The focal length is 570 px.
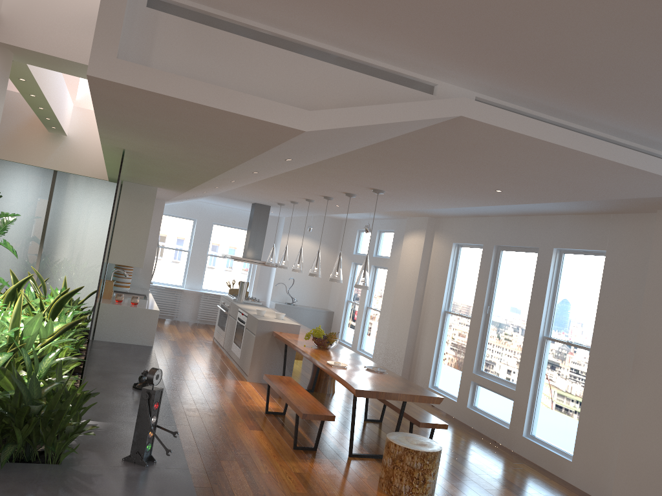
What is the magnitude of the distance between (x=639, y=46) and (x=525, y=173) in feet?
5.44

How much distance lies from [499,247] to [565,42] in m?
5.48

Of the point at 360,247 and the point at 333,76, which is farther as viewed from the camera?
the point at 360,247

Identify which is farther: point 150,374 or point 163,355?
point 163,355

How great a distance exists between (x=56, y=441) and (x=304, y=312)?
8877mm

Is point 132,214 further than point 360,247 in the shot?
No

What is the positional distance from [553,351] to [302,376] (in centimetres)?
373

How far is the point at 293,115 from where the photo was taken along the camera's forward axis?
7.95ft

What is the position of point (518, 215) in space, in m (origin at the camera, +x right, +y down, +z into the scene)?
(2.29, -0.40, 7.00)

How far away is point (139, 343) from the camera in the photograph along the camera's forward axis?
270 inches

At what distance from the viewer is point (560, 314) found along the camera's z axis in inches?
249

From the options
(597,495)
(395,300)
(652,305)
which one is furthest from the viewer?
(395,300)

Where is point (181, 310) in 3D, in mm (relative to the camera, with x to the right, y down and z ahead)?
(-3119, 1319, 12000)

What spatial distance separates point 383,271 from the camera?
1060 cm

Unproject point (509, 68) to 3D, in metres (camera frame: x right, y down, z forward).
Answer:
(0.78, -0.79, 2.51)

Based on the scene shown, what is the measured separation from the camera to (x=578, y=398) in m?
5.84

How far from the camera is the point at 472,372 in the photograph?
739cm

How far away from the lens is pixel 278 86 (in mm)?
2534

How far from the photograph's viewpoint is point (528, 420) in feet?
21.0

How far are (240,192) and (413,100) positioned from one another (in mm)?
5842

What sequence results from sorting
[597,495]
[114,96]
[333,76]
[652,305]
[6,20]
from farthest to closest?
[597,495], [652,305], [6,20], [333,76], [114,96]

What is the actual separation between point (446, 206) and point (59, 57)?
3.97 metres

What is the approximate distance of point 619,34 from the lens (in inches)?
79.9
